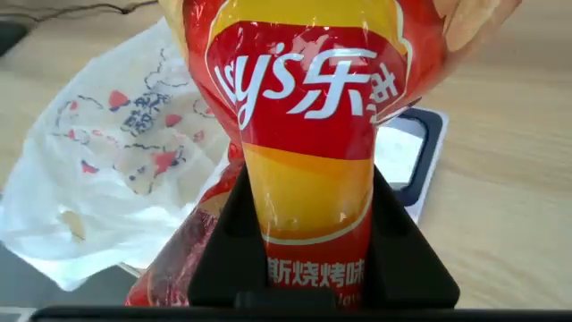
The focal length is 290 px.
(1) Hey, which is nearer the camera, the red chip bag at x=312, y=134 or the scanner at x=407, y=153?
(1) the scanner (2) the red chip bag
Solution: 2
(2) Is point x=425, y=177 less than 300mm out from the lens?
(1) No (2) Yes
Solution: 2
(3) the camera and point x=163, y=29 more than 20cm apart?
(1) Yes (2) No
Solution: 1
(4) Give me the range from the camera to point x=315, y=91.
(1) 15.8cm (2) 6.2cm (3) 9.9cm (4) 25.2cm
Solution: 2
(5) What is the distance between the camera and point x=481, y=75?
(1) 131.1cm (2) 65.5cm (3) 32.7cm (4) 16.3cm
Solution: 3
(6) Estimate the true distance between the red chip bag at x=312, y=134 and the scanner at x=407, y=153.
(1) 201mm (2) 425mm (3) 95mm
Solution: 1
